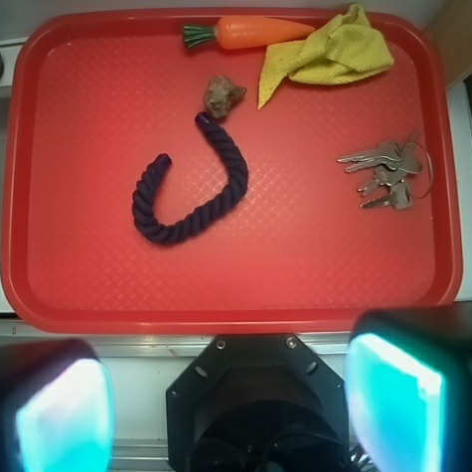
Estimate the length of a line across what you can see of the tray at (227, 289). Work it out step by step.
True span ≈ 41.0 cm
Opposite edges: (5, 172), (454, 169)
Span in the image = √((454 − 5)² + (172 − 169)²) = 449 px
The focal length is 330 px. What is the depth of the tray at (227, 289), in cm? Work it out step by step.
Distance from the camera = focal length × true span / span in the image = 330 × 41.0 / 449 = 30.1 cm
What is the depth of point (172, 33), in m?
0.312
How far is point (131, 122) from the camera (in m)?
0.305
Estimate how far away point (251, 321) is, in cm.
28.6
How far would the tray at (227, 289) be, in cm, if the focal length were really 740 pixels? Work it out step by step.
Distance from the camera = focal length × true span / span in the image = 740 × 41.0 / 449 = 67.6 cm
